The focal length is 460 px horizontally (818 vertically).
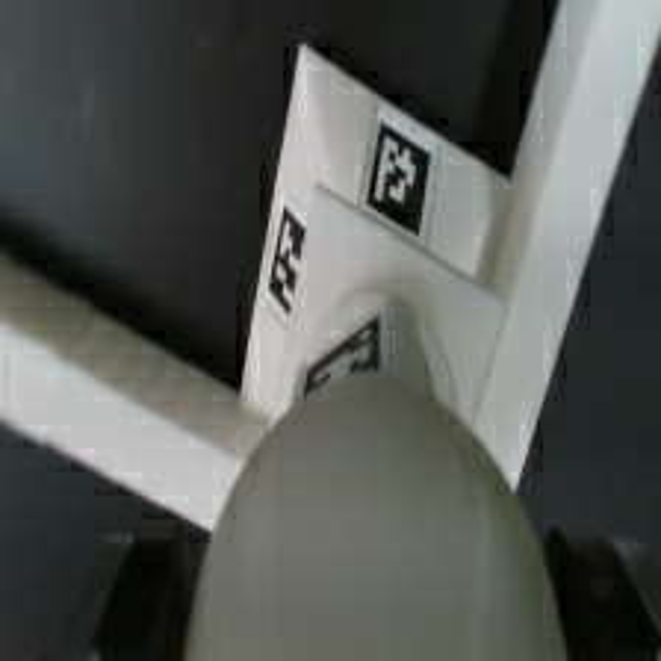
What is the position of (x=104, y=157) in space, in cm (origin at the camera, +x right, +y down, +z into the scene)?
(-9.2, -3.8, 18.7)

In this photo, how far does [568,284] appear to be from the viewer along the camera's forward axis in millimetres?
159

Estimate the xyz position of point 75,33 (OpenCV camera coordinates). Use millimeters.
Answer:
(-99, -62, 178)

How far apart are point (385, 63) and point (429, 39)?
1.7cm

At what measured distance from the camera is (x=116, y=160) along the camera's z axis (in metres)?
0.187

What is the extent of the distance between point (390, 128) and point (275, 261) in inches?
2.03

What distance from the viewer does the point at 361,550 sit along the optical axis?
65mm

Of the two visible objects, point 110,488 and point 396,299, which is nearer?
point 396,299

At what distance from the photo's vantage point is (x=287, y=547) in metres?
0.067

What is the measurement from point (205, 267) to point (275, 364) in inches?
1.54

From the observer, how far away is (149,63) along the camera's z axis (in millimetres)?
179

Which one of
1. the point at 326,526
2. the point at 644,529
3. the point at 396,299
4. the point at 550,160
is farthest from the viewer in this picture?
the point at 644,529

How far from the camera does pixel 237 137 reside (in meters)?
0.184

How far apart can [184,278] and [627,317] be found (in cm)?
18.4

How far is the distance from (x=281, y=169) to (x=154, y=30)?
0.186 feet

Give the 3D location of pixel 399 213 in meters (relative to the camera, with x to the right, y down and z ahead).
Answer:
(0.023, -0.022, 0.165)

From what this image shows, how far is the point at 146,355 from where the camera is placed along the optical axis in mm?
193

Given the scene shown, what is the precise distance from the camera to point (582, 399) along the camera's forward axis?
20.1cm

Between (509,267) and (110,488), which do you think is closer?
(509,267)

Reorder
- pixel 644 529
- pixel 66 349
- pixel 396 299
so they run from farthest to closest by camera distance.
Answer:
pixel 644 529
pixel 66 349
pixel 396 299

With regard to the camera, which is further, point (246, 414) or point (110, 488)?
point (110, 488)

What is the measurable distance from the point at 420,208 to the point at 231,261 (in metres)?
0.079

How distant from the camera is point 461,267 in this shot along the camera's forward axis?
172 mm
